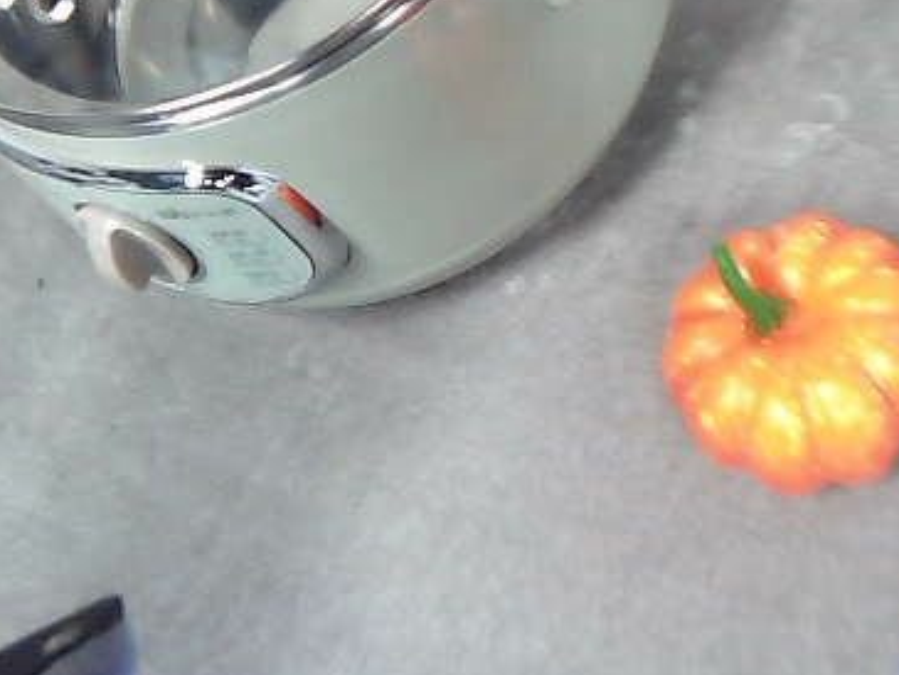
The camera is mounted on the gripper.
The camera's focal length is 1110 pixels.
The horizontal and vertical correction to target the pot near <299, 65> is 58 millimeters to the left and 52 millimeters up.
The side of the gripper that the curved green stem is on is the right.
The horizontal offset in the image from the tool tip to the orange pumpkin is 80 millimeters to the right.
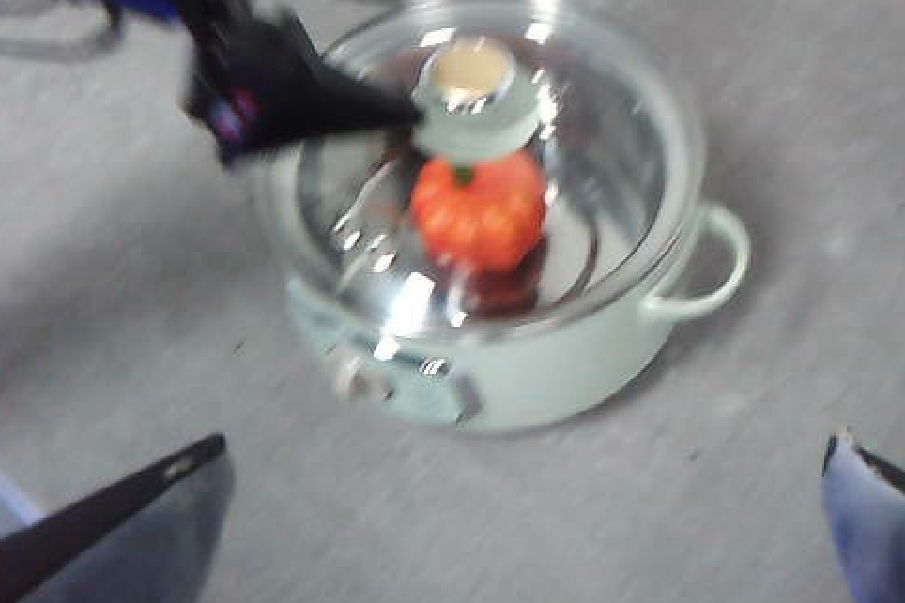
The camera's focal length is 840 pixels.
The side of the gripper that the orange pumpkin is on is the left.
The horizontal offset in the image from the tool tip to the lid near <611, 132> is 51 millimeters to the right.
